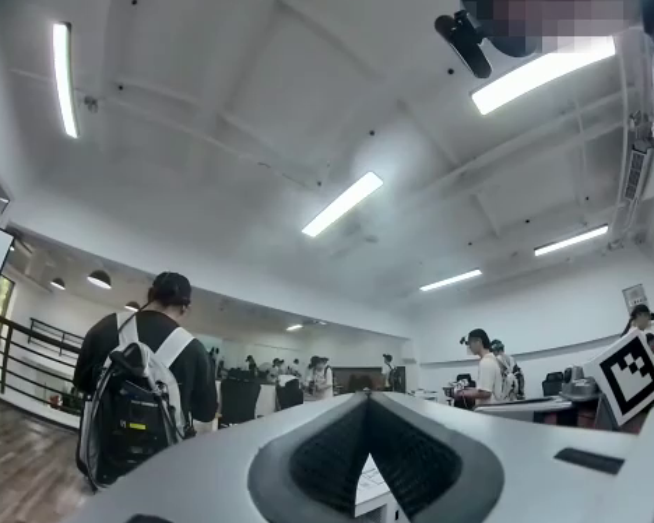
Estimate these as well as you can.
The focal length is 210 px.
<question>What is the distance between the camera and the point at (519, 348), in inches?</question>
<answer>Looks like 124.0 inches.</answer>
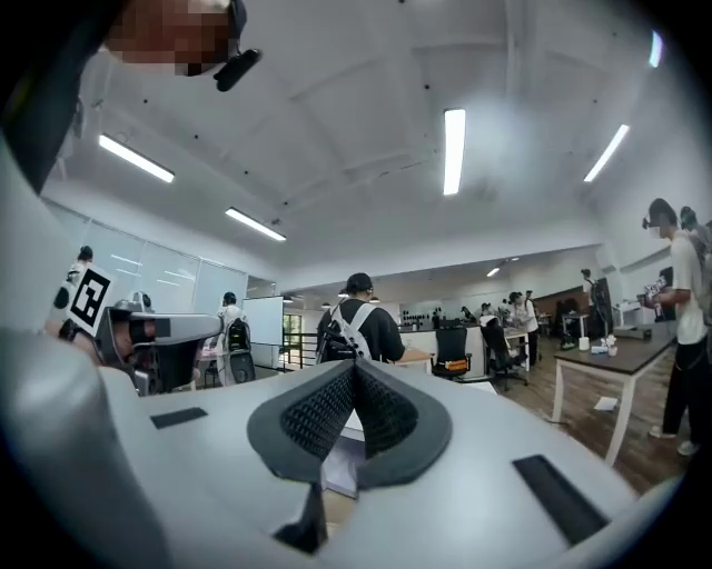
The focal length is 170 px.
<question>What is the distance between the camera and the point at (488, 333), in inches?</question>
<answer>Looks like 83.1 inches.</answer>
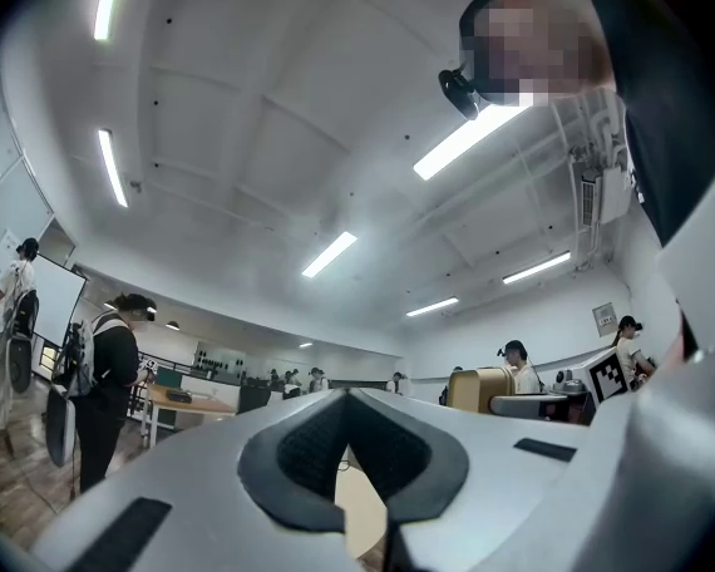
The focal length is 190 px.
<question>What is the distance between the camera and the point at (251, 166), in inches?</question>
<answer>Looks like 90.4 inches.</answer>
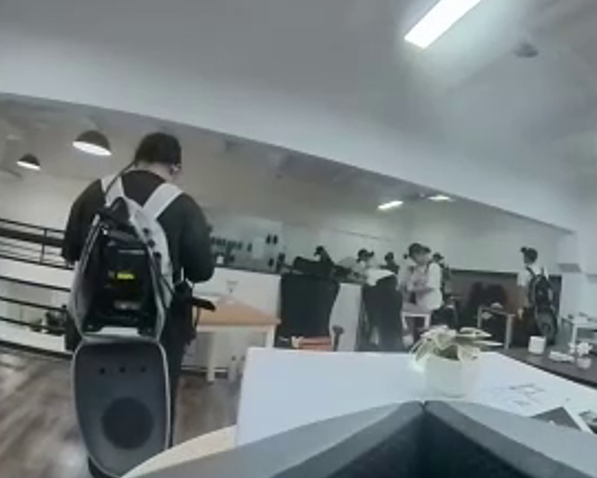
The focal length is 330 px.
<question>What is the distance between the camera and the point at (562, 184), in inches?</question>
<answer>Looks like 164.0 inches.</answer>
